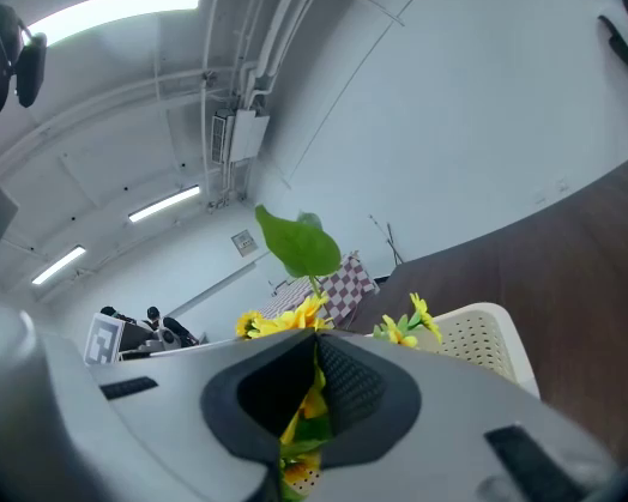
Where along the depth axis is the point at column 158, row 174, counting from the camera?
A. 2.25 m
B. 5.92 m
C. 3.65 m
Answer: A
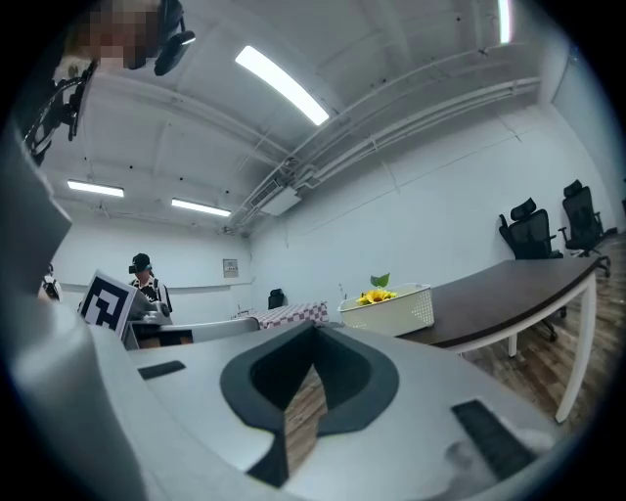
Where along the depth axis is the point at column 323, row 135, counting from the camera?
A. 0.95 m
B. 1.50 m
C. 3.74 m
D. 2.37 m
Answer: D
